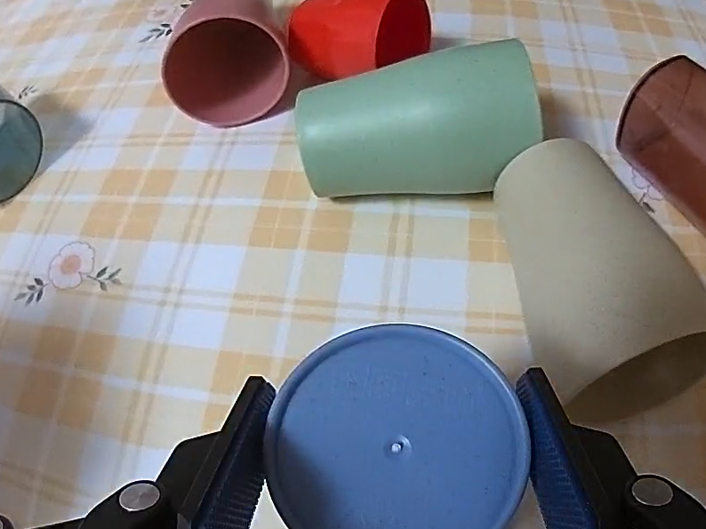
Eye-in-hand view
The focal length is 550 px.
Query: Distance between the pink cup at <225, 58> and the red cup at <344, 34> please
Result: 0.089 m
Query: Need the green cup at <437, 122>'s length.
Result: 0.105 m
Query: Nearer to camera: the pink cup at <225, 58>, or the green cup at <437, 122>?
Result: the green cup
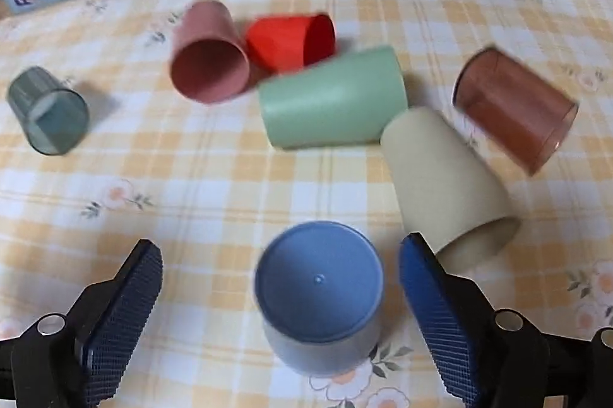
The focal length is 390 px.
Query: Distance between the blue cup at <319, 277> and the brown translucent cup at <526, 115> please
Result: 0.204 m
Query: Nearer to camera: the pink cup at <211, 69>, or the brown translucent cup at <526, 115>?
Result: the brown translucent cup
